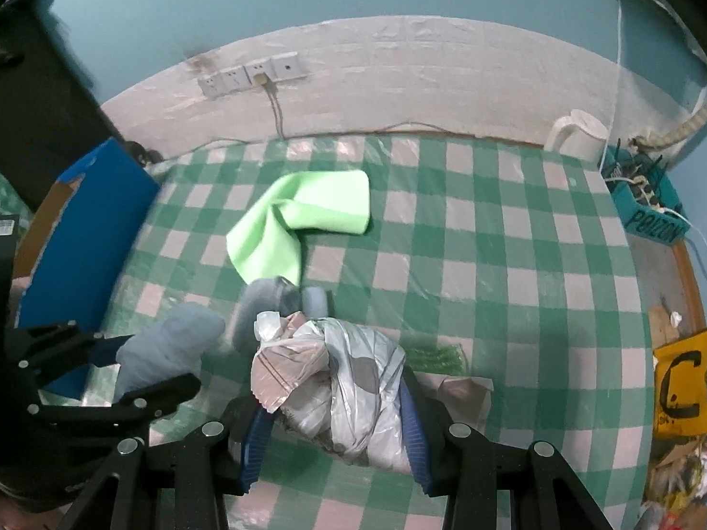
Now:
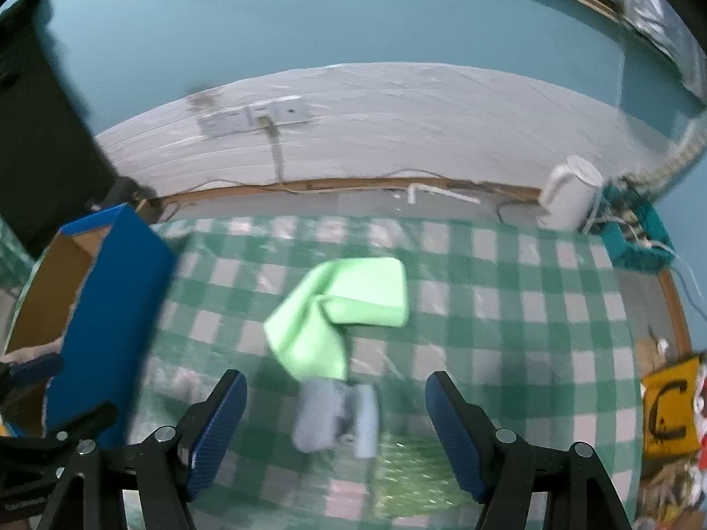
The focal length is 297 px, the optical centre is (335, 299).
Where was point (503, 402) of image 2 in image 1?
[479, 320]
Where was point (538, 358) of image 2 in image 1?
[522, 276]
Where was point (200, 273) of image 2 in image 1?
[176, 199]
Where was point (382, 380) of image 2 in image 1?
[338, 287]
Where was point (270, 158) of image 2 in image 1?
[269, 114]
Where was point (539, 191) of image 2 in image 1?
[543, 145]
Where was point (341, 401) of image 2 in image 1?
[279, 294]
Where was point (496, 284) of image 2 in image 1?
[471, 197]
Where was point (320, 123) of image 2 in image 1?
[317, 78]
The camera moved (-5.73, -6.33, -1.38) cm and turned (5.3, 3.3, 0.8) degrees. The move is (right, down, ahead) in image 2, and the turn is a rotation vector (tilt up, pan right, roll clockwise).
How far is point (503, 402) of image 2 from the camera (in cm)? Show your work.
Same point in image 1: (479, 320)
Lens distortion: too large to triangulate
Depth by eye ≈ 24.0 cm
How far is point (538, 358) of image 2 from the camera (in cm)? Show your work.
Same point in image 1: (522, 276)
Lens distortion: too large to triangulate
Depth by eye ≈ 25.0 cm
